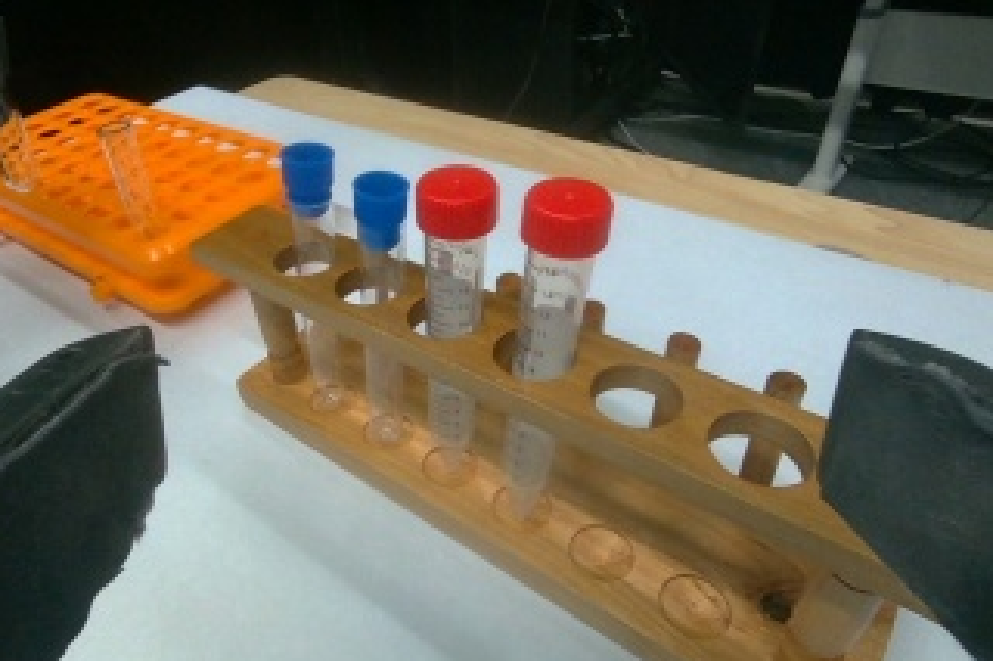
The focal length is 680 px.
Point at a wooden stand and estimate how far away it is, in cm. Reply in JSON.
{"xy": [671, 547], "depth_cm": 21.2}
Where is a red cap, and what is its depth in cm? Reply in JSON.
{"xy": [569, 203], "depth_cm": 15.4}
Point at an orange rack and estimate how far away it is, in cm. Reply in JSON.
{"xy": [215, 166], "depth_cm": 38.6}
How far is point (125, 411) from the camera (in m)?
0.076
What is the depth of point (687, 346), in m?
0.199
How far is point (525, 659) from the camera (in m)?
0.203
